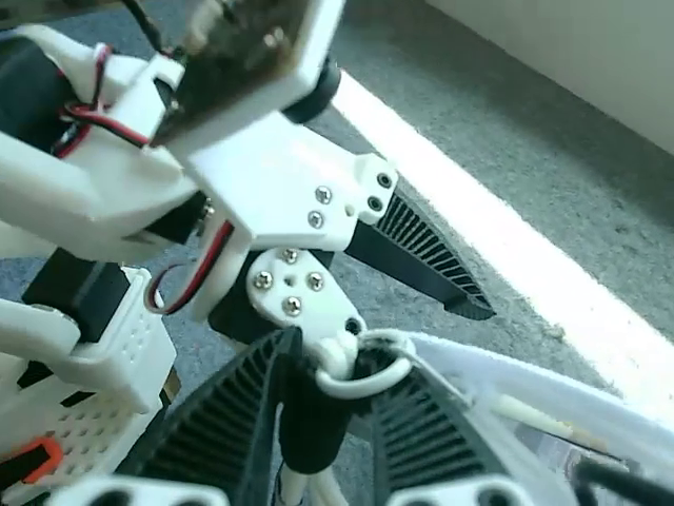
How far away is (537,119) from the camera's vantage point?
1.644ft

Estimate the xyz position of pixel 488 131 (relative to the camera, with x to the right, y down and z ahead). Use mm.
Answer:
(141, -124, 483)

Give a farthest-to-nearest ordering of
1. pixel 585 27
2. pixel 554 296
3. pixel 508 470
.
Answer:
1. pixel 585 27
2. pixel 554 296
3. pixel 508 470

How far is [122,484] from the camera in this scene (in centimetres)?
7.0

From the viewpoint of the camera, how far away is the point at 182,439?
84 millimetres

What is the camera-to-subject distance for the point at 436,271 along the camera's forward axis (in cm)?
17.8

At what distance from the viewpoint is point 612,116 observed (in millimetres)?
516

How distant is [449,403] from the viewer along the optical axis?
3.76 inches

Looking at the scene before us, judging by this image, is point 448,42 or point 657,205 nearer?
point 657,205

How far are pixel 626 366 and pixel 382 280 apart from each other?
17.8 cm

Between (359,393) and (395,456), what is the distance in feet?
0.07

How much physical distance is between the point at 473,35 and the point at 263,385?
2.011 feet

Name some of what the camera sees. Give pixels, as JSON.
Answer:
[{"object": "mesh", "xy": [506, 389]}]

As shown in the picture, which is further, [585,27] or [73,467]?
[585,27]

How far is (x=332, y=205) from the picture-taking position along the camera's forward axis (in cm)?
15.0

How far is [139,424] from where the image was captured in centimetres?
27.6

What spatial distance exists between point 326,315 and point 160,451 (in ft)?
0.23

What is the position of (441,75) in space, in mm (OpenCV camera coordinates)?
(105, -202, 540)
